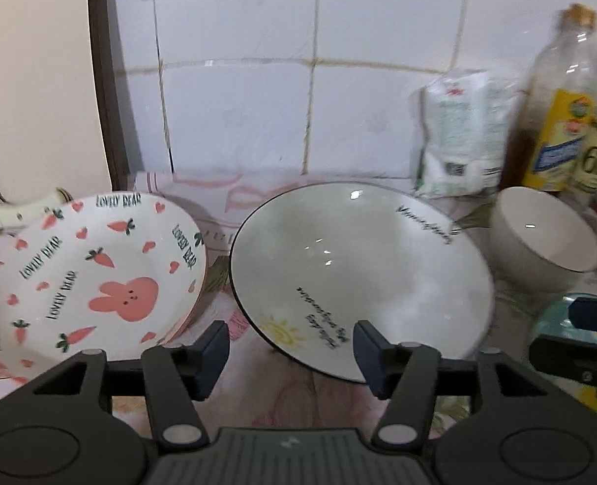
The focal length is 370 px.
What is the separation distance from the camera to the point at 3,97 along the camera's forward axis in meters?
0.259

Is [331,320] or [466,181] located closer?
[331,320]

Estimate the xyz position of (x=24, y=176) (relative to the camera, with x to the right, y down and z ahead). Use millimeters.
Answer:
(-296, -72, 311)

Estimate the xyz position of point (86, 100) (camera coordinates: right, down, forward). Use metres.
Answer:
(-0.196, -0.132, 0.281)

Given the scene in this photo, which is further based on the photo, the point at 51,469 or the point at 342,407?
the point at 342,407

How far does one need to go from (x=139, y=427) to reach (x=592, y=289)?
0.437 meters

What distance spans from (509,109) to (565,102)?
0.230ft

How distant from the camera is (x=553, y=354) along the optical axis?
13.3 cm

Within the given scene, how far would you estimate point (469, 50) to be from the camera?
0.322 metres

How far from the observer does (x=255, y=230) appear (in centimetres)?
27.9

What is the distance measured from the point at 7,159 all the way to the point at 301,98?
328 millimetres

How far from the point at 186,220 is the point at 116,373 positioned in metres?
0.218

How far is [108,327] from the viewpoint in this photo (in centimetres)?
24.1

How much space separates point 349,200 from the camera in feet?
1.084

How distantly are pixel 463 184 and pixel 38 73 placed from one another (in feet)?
1.478

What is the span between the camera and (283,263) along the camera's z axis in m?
0.279

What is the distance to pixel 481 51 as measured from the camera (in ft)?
1.056

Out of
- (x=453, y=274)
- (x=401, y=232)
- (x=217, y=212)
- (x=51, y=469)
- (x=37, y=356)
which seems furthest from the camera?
(x=217, y=212)

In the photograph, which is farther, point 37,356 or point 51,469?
point 37,356

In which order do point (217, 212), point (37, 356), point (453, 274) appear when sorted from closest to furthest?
1. point (37, 356)
2. point (453, 274)
3. point (217, 212)

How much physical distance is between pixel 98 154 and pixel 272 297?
224 millimetres

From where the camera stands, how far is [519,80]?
34.3 centimetres

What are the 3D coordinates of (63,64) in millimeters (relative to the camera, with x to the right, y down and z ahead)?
(-214, -164, 256)
